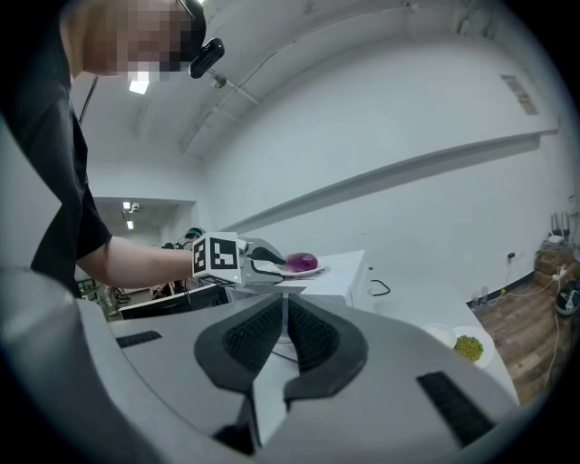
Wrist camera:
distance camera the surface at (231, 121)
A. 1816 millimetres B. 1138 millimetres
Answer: A. 1816 millimetres
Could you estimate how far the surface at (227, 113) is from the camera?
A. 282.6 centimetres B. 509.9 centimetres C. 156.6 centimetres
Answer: C. 156.6 centimetres
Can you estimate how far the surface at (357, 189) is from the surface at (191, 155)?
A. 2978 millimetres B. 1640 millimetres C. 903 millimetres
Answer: A. 2978 millimetres
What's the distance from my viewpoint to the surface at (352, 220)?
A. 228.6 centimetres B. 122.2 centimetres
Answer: B. 122.2 centimetres
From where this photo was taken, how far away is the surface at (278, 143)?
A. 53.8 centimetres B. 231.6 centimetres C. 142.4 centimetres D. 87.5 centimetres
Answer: C. 142.4 centimetres
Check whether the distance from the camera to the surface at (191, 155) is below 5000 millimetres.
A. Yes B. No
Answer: A. Yes
